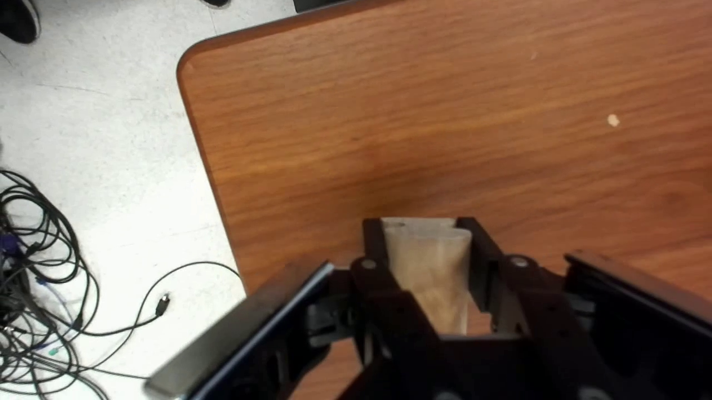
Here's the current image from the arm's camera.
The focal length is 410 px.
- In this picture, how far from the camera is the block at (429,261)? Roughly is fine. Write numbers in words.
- Five inches.
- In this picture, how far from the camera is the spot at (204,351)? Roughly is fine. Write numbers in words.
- Three inches.
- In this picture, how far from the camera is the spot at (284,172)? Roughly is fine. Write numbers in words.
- Eight inches.
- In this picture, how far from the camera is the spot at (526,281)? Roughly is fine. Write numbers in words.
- Five inches.
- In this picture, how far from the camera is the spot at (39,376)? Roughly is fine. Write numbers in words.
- Forty-four inches.
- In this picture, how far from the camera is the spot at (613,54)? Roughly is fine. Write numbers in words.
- Seven inches.
